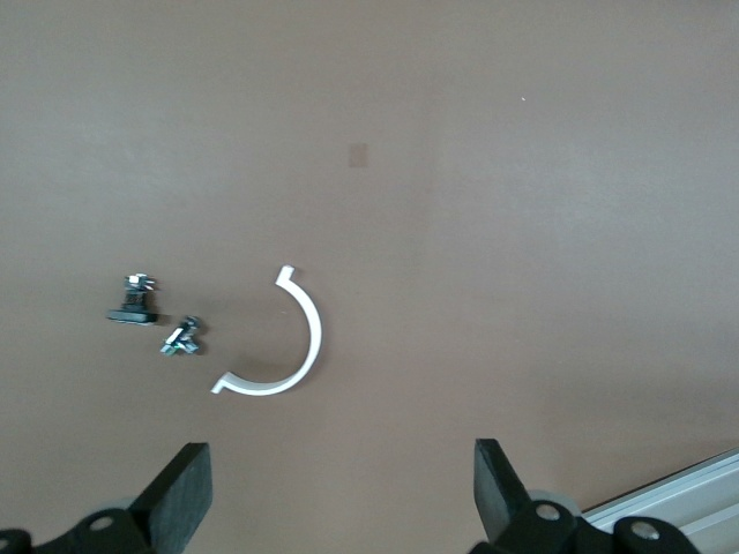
> The spot at [553, 170] and the spot at [679, 64]: distance? In centimeters, please.
19.1 cm.
> Depth estimate for the spot at [202, 179], please. In centimeters, please.
57.0 cm.
> Depth to the spot at [553, 170], please. In centimeters, please.
55.4 cm.
> Is the spot at [679, 64] at less than 130 cm from the camera? (yes/no)
Yes.
> what is distance of the spot at [229, 316] to the camera
In centimeters, please.
58.9 cm.
> Tell which is farther away: the spot at [589, 35] or the spot at [193, 515].
The spot at [589, 35].
> Check whether the distance from the camera to the spot at [336, 323] is below 30 cm. (yes/no)
No.
